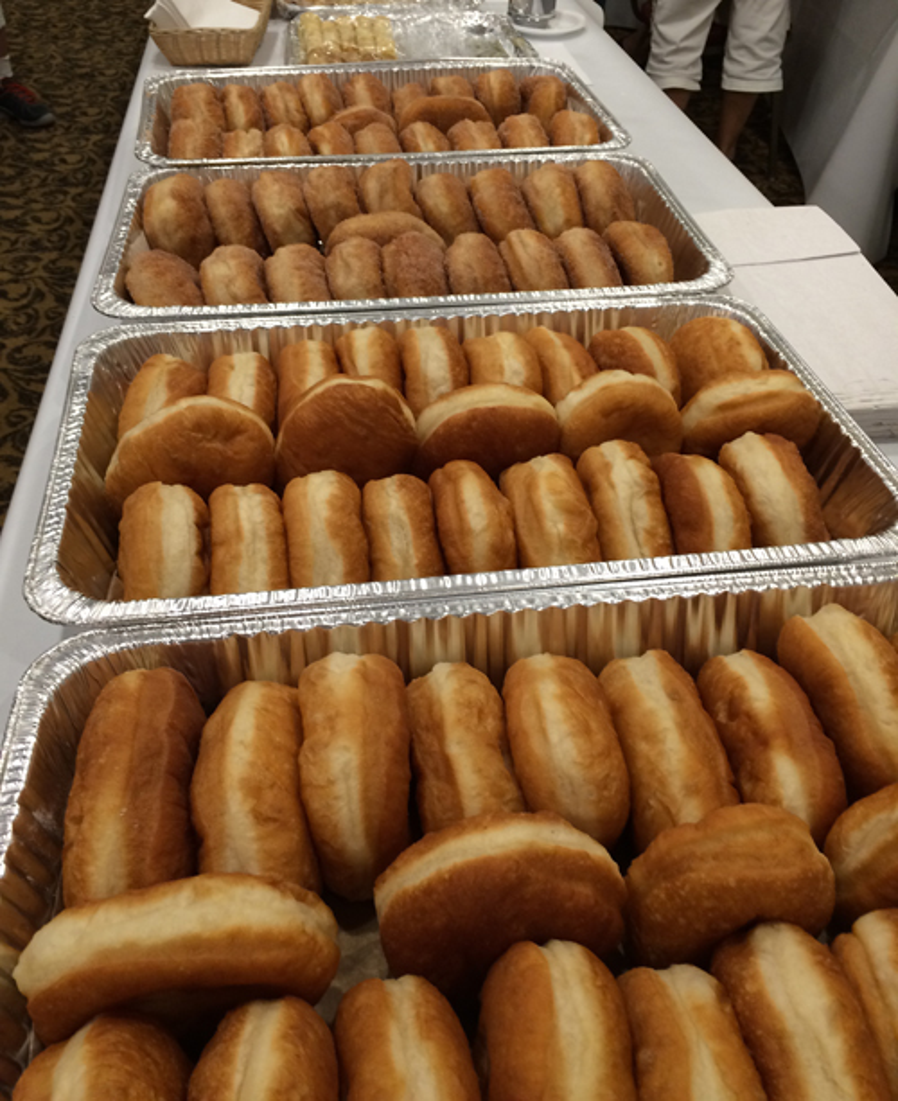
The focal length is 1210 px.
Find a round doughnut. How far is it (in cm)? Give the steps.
Pixel: (494, 897)
Edge pixels: (378, 920), (616, 870)
Apparent span = √((616 − 378)² + (920 − 870)²) = 243 px
Physical span ≈ 9.7 cm
Depth = focal length × physical span / apparent span = 1210 × 9.7 / 243 = 48.3 cm
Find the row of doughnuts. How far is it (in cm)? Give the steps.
Pixel: (464, 519)
Edge pixels: (119, 546), (814, 493)
Apparent span = √((814 − 119)² + (546 − 493)²) = 697 px
Physical span ≈ 36.3 cm
Depth = focal length × physical span / apparent span = 1210 × 36.3 / 697 = 63.0 cm
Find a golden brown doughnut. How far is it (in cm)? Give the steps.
Pixel: (176, 951)
Edge pixels: (15, 976), (334, 925)
Apparent span = √((334 − 15)² + (976 − 925)²) = 323 px
Physical span ≈ 12.2 cm
Depth = focal length × physical span / apparent span = 1210 × 12.2 / 323 = 45.7 cm
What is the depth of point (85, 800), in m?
0.50
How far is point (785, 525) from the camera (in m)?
0.64
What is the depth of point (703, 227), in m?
0.92
